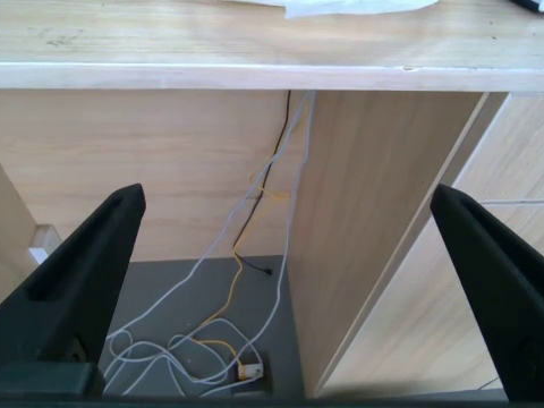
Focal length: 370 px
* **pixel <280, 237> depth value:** 1188 mm
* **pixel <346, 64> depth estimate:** 255 mm
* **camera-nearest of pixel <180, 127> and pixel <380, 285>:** pixel <380, 285>
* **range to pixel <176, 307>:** 1127 mm
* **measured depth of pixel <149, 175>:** 955 mm
